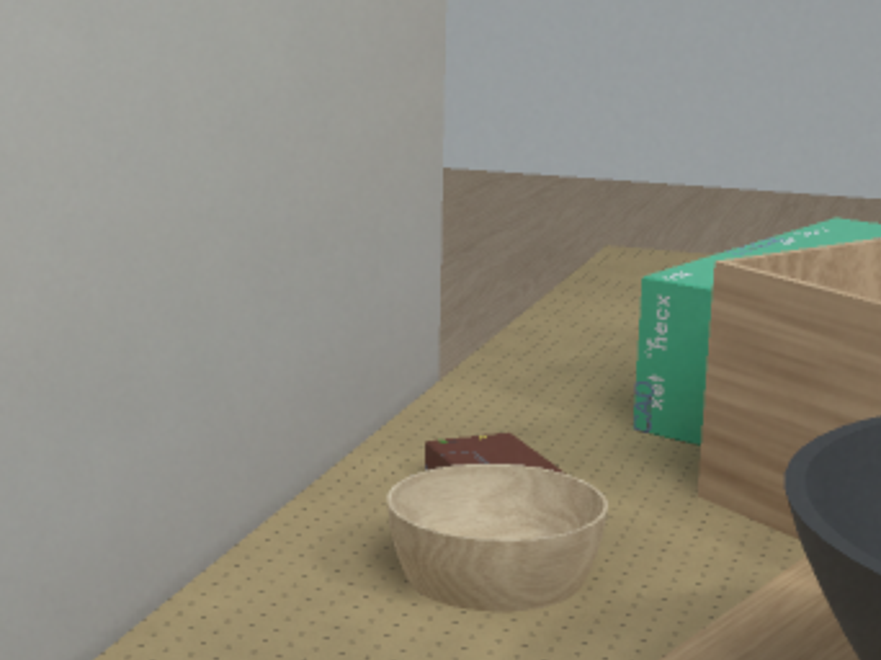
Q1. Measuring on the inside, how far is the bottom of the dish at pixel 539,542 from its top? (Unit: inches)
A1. About 0.8 inches

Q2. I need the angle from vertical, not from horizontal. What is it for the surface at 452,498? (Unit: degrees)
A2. About 13 deg

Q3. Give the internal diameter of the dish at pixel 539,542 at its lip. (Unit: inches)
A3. About 2.7 inches

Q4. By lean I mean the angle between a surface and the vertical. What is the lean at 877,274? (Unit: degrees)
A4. About 0 deg

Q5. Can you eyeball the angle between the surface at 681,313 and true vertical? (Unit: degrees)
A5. About 0 deg

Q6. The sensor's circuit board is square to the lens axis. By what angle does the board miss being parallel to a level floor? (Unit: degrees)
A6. About 76 deg

